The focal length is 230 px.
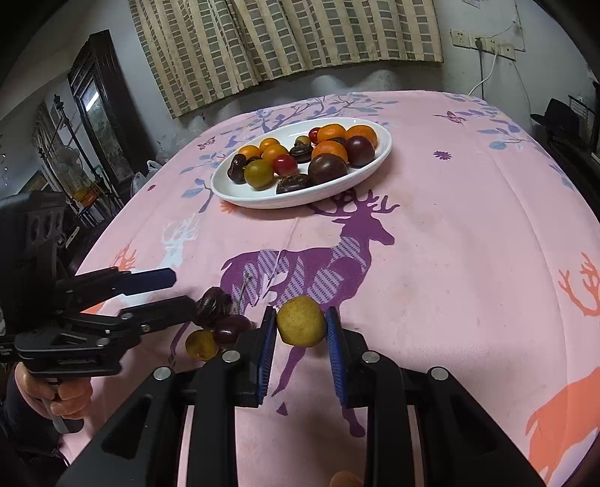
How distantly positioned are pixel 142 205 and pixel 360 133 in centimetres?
45.5

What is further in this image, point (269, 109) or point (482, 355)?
point (269, 109)

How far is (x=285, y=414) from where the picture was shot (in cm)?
11.9

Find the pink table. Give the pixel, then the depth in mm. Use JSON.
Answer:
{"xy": [450, 262], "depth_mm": 153}

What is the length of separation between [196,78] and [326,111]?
36.73 inches

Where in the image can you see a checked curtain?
(285, 41)

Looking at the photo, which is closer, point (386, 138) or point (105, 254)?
point (386, 138)

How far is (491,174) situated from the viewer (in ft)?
0.644

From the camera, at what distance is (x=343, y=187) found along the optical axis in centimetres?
21.9

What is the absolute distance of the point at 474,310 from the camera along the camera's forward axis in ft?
0.404

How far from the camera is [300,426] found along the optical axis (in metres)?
0.112

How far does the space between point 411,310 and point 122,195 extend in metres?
2.166

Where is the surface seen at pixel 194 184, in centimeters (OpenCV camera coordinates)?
(-20.5, -13.6, 39.2)

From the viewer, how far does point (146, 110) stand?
1.086 meters

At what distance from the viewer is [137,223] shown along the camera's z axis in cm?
36.5

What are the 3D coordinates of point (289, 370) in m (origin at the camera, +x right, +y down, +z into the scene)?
(-0.008, 0.077, 0.140)

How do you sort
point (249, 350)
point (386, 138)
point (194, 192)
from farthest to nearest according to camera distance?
point (194, 192) → point (386, 138) → point (249, 350)

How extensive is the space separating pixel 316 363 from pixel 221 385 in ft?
0.292

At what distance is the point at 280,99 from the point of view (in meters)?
0.947

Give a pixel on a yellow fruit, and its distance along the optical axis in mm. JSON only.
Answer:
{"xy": [301, 325], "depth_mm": 111}
